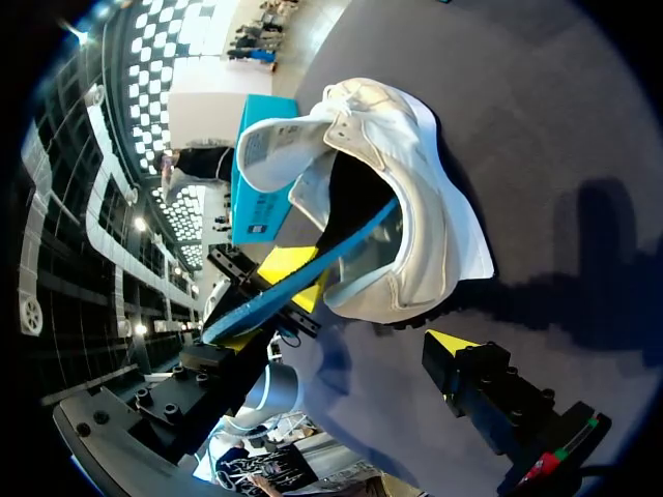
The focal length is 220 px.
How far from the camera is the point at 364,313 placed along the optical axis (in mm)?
123

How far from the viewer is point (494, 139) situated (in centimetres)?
12.9

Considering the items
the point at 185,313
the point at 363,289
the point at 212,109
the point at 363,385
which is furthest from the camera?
the point at 185,313

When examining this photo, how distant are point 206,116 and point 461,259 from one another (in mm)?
5683

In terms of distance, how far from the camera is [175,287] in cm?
570.5

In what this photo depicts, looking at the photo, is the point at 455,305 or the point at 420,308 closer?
the point at 420,308

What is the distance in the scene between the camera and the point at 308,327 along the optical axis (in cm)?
21.5

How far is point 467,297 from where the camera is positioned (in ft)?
0.553

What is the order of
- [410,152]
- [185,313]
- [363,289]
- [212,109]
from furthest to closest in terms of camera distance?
[185,313] > [212,109] > [410,152] > [363,289]

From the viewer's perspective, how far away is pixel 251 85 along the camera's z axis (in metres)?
3.548

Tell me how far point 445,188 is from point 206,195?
24.475 ft

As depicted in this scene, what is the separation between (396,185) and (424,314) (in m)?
0.145

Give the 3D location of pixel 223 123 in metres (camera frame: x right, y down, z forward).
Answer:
(-2.916, -3.113, 3.893)

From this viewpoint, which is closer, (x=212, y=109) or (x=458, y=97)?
(x=458, y=97)

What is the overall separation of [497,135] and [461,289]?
0.455 ft

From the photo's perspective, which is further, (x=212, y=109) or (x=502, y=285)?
(x=212, y=109)

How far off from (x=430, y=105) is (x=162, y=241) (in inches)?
321.59

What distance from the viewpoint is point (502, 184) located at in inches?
5.20

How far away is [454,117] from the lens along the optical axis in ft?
0.512

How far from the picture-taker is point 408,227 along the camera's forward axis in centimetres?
11.8

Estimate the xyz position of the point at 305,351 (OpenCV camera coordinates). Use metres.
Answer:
(-0.109, 0.258, 0.533)

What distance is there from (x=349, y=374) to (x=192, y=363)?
340mm

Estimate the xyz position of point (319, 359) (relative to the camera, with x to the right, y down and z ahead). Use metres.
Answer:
(-0.061, 0.242, 0.459)
